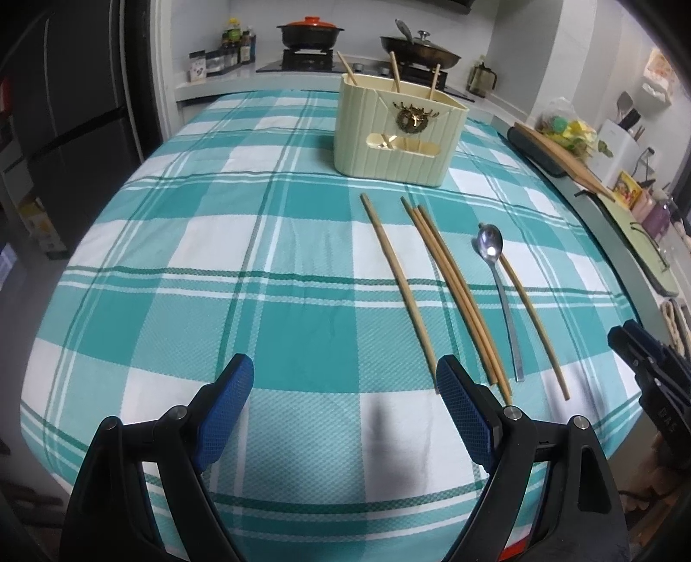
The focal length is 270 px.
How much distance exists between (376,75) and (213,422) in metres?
0.951

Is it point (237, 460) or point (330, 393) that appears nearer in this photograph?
point (237, 460)

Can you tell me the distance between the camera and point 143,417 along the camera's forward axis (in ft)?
0.422

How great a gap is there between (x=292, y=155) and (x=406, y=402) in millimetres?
347

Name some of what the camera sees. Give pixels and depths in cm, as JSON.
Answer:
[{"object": "checked cloth", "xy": [268, 242], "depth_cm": 24.0}]

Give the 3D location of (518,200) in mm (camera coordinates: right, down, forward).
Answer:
(305, -149, 374)

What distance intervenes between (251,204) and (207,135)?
0.882 feet

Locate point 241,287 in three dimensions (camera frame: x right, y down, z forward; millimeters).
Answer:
(-83, 1, 207)

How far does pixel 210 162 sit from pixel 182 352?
0.290 meters

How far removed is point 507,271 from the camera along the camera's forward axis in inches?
10.19

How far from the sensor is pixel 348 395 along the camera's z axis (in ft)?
0.541

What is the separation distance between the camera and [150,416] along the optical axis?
131mm

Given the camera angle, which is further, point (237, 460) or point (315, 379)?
point (315, 379)

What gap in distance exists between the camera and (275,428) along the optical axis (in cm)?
14.5

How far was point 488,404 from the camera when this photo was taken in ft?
0.247

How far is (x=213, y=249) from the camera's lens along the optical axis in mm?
228

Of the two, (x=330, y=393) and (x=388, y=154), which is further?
(x=388, y=154)

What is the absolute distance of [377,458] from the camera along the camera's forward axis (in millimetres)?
140
